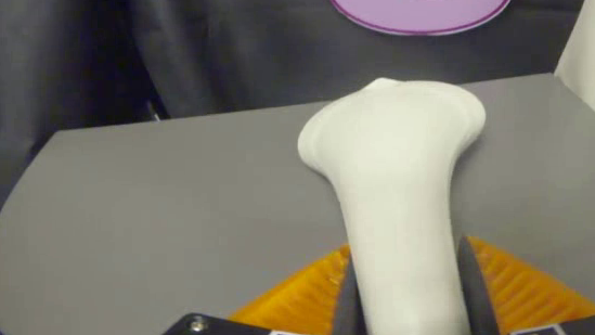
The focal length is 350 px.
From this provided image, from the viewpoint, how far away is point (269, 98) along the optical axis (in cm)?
58.1

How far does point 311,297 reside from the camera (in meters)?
0.109

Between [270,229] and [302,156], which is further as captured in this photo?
[302,156]

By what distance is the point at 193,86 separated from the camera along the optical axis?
1.544 ft

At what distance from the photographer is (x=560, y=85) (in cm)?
22.6

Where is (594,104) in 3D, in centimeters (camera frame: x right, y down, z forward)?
(21.3, -4.5, 18.9)

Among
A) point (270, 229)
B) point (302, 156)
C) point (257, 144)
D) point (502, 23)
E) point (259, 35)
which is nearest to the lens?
point (270, 229)

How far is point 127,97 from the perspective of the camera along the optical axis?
1.447 ft

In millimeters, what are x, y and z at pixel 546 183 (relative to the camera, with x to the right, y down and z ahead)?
(136, 16, 164)

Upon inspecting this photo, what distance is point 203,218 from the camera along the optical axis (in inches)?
8.29

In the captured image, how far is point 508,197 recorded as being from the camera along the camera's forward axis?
0.165 m

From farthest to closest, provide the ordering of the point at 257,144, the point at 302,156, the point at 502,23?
the point at 502,23 → the point at 257,144 → the point at 302,156

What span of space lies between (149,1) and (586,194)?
19.31 inches

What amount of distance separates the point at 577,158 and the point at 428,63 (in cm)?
37.4

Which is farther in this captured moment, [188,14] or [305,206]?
[188,14]

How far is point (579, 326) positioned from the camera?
57 millimetres

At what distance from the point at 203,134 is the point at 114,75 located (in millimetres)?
230

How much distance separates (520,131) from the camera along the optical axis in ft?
0.659

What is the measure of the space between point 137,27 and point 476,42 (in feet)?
1.598

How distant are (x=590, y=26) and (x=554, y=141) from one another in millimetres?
103

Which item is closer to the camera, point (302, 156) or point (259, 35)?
point (302, 156)

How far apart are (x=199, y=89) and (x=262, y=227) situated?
0.343 metres

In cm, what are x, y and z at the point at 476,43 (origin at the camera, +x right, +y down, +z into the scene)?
(25.9, -20.8, 44.4)
